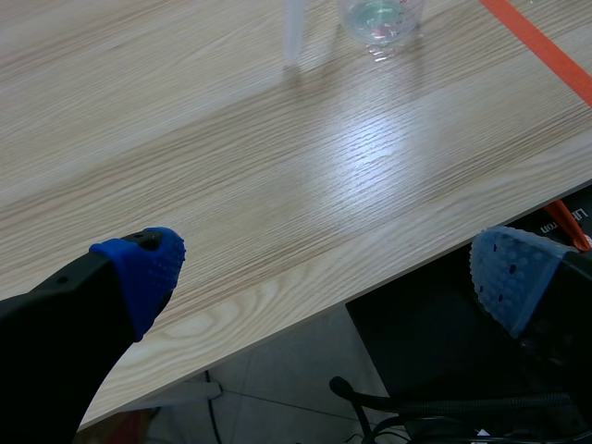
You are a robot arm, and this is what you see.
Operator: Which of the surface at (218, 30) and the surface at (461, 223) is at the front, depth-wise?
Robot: the surface at (461, 223)
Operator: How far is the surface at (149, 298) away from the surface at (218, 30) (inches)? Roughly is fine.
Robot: 14 in
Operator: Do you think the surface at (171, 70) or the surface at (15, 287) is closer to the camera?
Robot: the surface at (15, 287)
